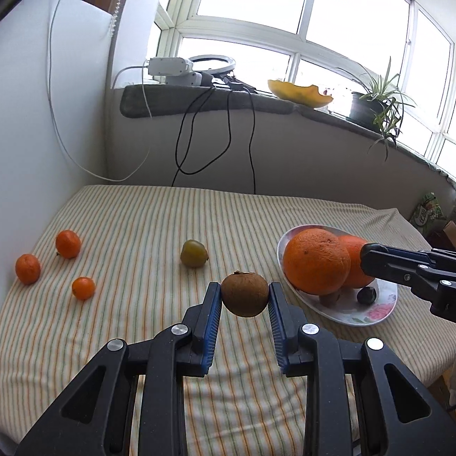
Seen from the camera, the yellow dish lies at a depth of 45.3cm.
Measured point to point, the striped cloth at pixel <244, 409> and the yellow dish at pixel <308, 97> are 60.5cm apart.
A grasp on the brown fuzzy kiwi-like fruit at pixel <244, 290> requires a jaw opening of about 2.5cm.
